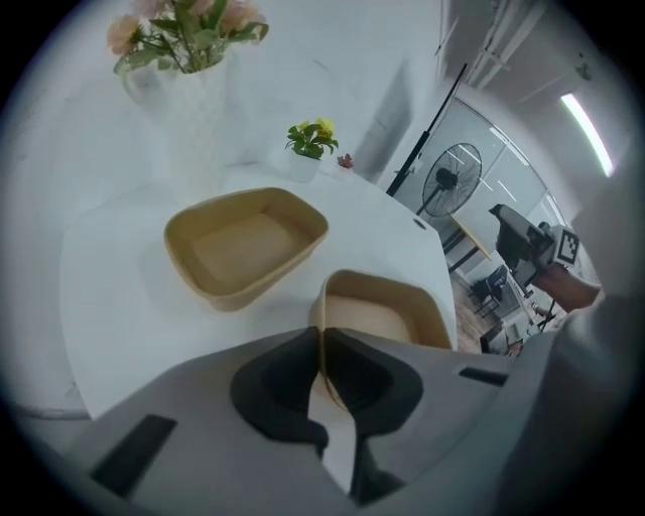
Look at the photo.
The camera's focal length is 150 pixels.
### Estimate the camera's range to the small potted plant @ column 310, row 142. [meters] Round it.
roughly 0.30 meters

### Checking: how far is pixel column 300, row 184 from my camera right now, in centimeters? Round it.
roughly 39 centimeters

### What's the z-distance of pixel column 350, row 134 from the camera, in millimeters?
roughly 615 millimeters

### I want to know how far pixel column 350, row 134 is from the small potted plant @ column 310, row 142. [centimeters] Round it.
roughly 48 centimeters

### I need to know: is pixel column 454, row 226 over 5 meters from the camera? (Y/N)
N

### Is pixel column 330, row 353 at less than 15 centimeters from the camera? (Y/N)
Y

